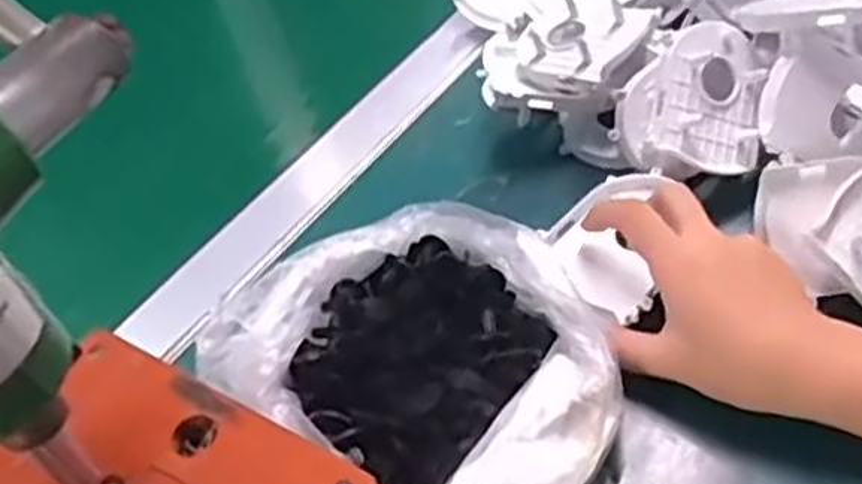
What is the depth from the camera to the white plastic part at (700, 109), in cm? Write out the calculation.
Edges: (694, 23), (694, 176)
Actual size parallel to the image plane ≈ 8.4 cm
Size in pixels = 176 − 23 = 153 px
Focal length ≈ 950 px
Distance = focal length × actual size / size in pixels = 950 × 8.4 / 153 = 52.2 cm
